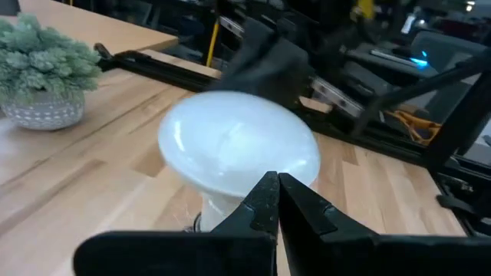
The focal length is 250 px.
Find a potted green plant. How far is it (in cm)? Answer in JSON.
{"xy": [50, 70], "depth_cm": 29.4}
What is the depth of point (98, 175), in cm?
30.4
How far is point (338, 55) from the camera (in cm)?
20.8
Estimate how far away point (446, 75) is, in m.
0.430
